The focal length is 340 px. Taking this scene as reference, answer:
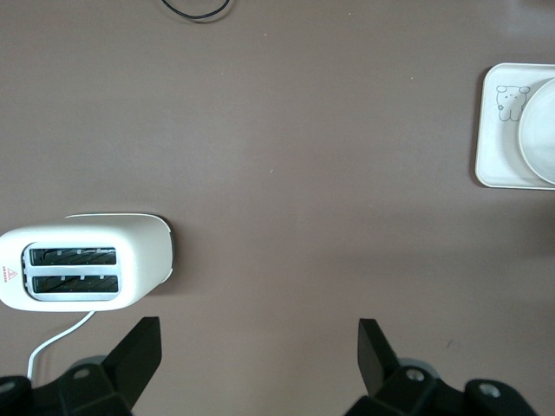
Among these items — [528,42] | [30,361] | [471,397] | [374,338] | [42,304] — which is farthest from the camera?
[30,361]

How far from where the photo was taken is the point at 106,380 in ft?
0.335

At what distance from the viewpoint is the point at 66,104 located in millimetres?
620

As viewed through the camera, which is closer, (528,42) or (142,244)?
(142,244)

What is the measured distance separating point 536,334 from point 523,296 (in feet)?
0.266

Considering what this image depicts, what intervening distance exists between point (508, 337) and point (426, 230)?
0.270 m

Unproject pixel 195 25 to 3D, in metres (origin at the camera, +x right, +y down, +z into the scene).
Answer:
(-0.154, -0.339, 0.606)

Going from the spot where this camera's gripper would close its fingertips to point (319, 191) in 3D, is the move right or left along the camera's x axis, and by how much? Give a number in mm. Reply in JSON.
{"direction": "right", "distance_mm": 84}

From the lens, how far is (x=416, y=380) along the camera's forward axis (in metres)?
0.101

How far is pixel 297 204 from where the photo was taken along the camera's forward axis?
63.1cm

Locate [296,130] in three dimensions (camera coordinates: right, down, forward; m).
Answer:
(0.029, -0.150, 0.620)

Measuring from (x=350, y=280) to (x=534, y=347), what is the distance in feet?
1.260

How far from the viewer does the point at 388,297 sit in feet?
2.113

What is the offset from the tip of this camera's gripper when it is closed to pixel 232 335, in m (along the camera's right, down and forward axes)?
(-0.082, 0.180, 0.489)

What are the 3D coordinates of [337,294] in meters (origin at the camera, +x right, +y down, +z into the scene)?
(0.110, 0.158, 0.644)

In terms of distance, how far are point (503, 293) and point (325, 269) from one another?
346mm

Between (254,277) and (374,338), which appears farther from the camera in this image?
(254,277)

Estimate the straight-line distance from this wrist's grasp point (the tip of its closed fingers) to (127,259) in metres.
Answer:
0.389

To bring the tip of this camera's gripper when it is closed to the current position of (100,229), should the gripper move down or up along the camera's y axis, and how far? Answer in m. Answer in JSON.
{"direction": "up", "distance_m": 0.036}

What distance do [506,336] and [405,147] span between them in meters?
0.418

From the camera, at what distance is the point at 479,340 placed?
64.9 cm

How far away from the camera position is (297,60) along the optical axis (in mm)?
610

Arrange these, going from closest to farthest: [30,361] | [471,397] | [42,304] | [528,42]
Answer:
[471,397], [42,304], [528,42], [30,361]

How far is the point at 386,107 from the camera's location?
615 millimetres

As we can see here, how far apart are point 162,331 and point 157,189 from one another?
27.7cm

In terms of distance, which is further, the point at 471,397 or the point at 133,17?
the point at 133,17

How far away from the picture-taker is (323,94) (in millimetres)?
614
